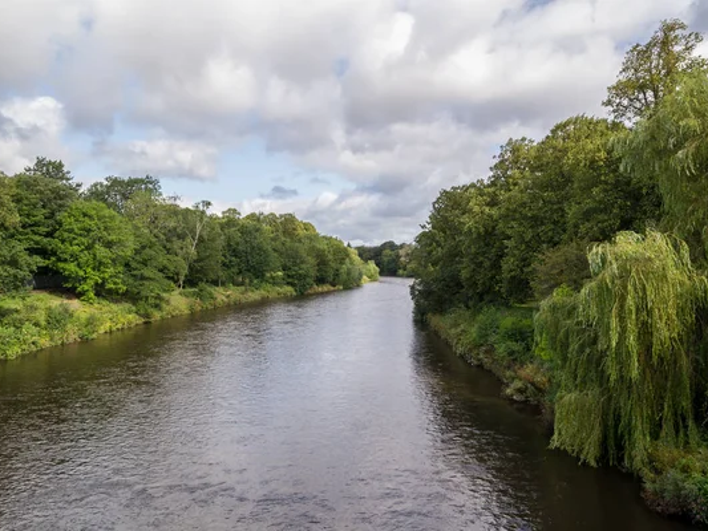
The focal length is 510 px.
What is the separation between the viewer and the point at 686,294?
12.2 metres

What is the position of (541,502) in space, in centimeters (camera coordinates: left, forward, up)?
(-492, 1336, -622)

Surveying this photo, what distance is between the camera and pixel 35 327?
3264cm

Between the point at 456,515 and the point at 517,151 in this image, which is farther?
the point at 517,151

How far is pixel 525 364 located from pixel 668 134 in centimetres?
1357

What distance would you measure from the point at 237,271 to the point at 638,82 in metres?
61.0

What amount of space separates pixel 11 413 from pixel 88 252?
24544 millimetres

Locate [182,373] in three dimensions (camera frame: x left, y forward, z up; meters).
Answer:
(9.09, 27.19, -5.75)

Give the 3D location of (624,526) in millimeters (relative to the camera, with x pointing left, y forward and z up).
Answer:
(-6449, 12104, -6210)

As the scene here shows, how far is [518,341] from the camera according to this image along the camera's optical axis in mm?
27003

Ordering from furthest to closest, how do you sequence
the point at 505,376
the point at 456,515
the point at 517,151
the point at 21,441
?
the point at 517,151
the point at 505,376
the point at 21,441
the point at 456,515

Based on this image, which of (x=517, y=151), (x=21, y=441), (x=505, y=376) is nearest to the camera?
(x=21, y=441)

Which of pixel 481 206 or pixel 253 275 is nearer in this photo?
pixel 481 206

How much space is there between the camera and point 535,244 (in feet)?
90.5

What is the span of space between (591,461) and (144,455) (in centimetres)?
1340

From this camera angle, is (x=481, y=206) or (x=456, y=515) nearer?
(x=456, y=515)

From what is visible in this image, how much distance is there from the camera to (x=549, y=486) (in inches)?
559

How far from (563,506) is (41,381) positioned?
2348cm

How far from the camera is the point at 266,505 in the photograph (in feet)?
44.2

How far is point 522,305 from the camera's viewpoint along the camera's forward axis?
3526 cm

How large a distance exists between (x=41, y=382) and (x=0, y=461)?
9.67 m

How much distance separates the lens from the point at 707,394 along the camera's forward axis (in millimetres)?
12387

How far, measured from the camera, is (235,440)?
1806cm
